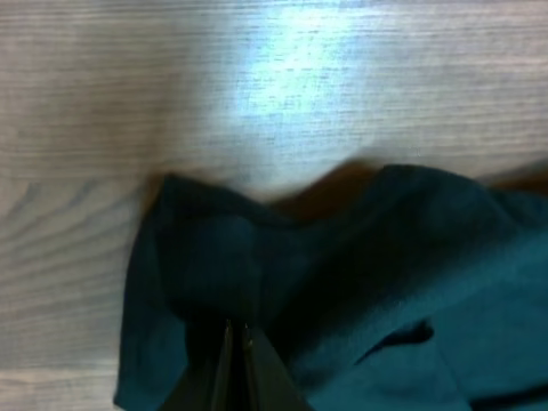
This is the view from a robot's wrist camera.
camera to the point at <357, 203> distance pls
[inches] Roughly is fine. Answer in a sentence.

It's roughly 9 in from the lens.

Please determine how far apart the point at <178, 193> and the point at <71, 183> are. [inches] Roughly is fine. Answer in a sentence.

It comes to 2 in.

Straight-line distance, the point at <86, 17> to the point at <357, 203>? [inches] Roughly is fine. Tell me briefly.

Straight line: 7 in.

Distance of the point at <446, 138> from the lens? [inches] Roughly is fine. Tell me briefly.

Approximately 9 in.

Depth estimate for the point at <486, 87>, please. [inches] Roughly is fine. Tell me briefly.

Roughly 8 in from the viewpoint.

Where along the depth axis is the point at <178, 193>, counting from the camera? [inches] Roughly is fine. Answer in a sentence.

It's about 8 in away.

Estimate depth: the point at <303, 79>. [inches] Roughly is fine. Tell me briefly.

Looks like 8 in.

